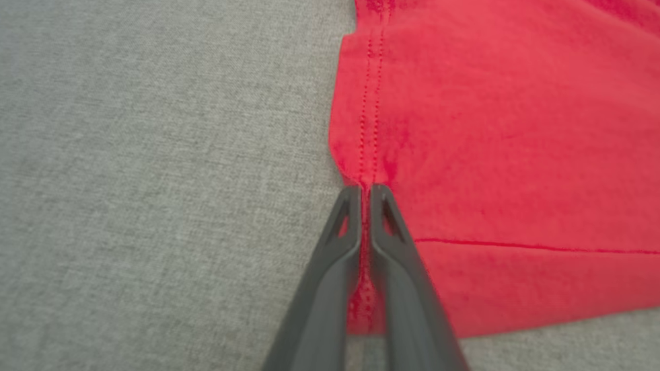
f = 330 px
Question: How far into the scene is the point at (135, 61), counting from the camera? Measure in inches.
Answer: 5.9

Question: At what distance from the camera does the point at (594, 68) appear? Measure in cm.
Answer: 14.1

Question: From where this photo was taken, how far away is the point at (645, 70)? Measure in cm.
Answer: 13.9

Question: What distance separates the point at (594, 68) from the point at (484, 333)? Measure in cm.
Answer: 13.4

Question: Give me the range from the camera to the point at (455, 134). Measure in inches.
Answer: 4.9

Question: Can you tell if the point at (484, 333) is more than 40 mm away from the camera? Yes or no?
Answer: Yes.

